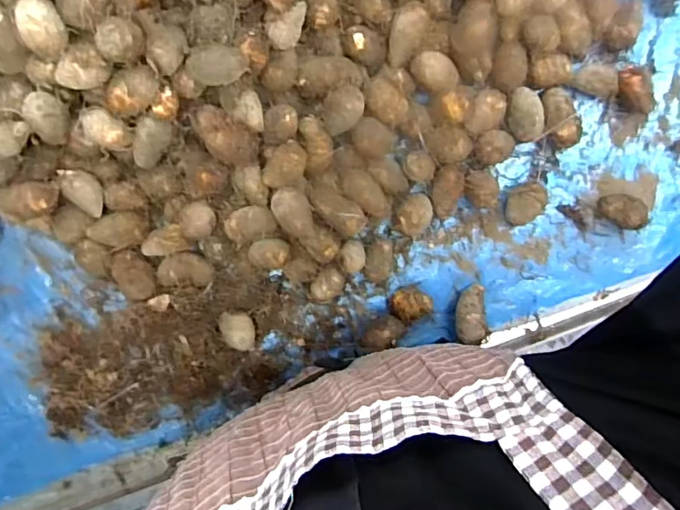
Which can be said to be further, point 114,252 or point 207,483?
point 114,252

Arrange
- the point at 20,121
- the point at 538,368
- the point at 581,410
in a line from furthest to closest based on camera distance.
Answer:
the point at 20,121 → the point at 538,368 → the point at 581,410

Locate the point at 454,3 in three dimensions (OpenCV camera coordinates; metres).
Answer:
(0.125, -0.273, 0.546)

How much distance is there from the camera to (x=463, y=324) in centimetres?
57.0

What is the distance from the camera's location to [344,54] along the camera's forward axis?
0.540 m

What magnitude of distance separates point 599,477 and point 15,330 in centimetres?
62.8

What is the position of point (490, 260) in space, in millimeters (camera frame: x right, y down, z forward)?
(178, 7, 593)

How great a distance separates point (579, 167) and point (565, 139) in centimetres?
5.3

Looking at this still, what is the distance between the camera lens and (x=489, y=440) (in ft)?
0.749

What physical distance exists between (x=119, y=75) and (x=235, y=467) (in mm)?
370

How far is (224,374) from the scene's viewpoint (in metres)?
0.603

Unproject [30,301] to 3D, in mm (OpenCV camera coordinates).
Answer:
(-354, 53, 599)

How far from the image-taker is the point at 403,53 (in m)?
0.520

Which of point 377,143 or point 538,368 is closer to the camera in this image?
point 538,368

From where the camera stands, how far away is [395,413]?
0.839 feet

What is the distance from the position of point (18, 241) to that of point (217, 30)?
13.36 inches

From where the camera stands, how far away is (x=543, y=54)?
0.531 metres

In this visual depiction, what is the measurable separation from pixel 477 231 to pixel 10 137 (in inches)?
19.23

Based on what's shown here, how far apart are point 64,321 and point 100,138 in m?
0.225

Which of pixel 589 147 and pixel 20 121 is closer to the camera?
pixel 20 121

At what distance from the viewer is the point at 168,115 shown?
1.624 feet

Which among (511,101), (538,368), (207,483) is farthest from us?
(511,101)

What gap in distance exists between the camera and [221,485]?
281mm
